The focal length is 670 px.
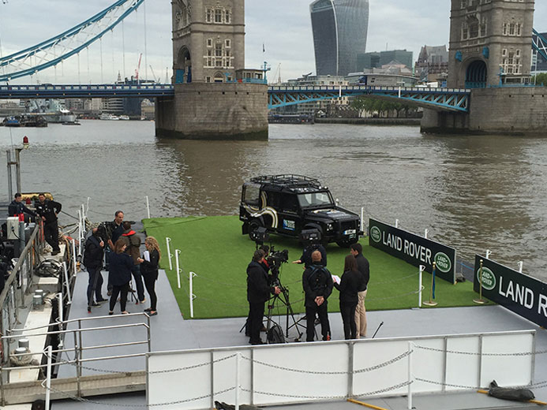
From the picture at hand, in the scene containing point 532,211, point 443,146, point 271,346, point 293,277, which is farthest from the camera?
point 443,146

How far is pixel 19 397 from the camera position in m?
8.62

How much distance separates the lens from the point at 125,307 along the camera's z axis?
42.6 ft

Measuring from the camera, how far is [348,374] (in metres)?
8.81

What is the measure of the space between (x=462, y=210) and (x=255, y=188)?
1668 centimetres

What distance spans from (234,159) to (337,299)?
1774 inches

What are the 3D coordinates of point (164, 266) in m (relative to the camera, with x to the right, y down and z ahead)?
(-2.74, 1.54, 16.67)

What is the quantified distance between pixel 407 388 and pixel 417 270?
741 cm

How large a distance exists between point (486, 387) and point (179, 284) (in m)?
7.19

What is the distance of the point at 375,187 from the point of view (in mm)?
42169

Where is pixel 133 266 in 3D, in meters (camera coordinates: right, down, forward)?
(-2.68, 1.18, 12.63)

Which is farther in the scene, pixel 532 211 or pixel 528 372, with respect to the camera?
pixel 532 211

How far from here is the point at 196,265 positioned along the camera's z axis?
16.7 m

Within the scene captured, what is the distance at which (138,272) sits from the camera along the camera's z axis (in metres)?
13.1

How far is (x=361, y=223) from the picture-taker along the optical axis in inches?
754

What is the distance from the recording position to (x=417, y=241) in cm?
1636

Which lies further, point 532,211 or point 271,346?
point 532,211

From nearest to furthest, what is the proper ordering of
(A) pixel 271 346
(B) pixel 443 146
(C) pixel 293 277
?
(A) pixel 271 346 < (C) pixel 293 277 < (B) pixel 443 146

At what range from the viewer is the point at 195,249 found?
1867 cm

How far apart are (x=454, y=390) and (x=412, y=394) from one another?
1.97 feet

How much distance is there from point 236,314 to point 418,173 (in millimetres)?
38917

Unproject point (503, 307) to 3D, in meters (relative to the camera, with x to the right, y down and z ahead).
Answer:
(4.59, 2.05, 13.37)
